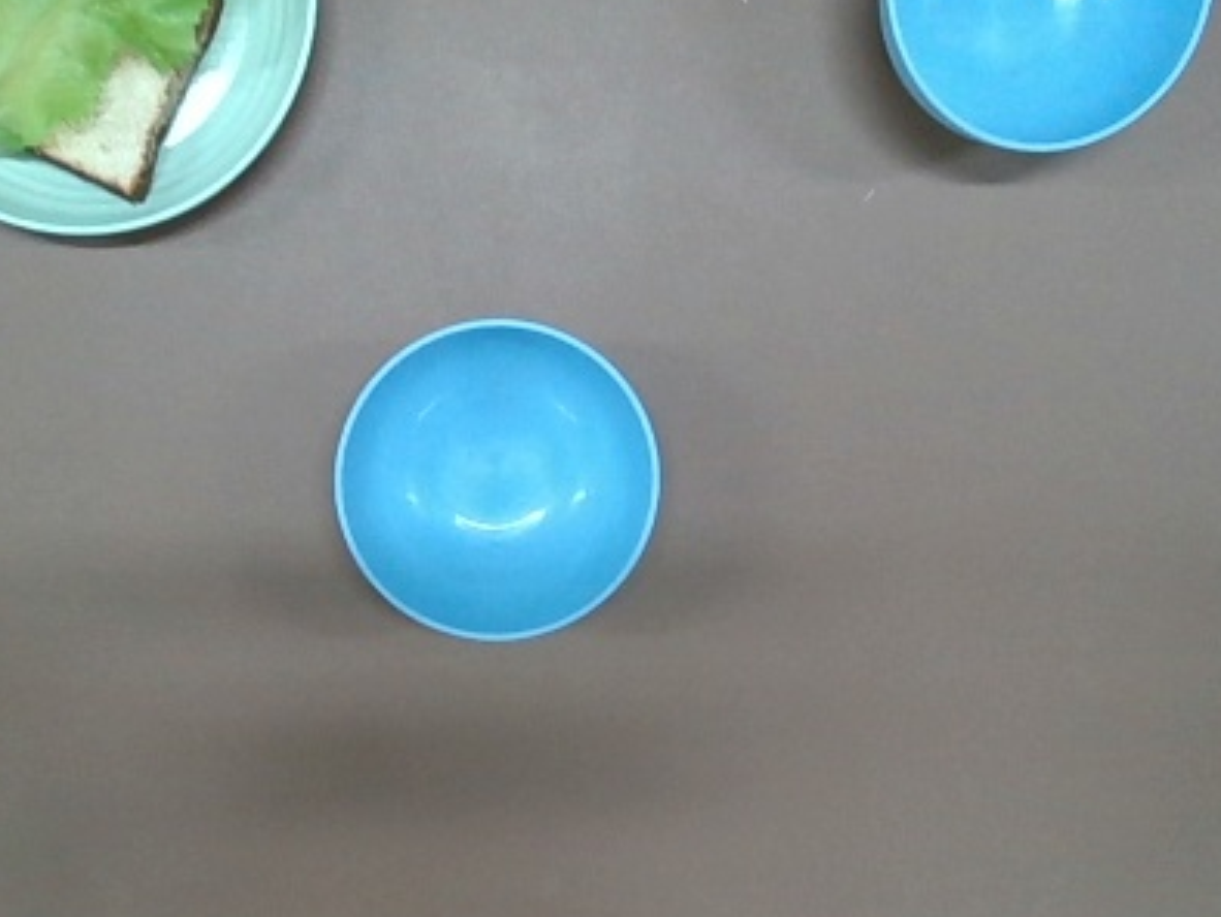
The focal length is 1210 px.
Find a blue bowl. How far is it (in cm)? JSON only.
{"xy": [494, 469], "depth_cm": 54.0}
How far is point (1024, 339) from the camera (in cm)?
55.3
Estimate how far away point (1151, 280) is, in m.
0.55
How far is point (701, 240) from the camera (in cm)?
53.6
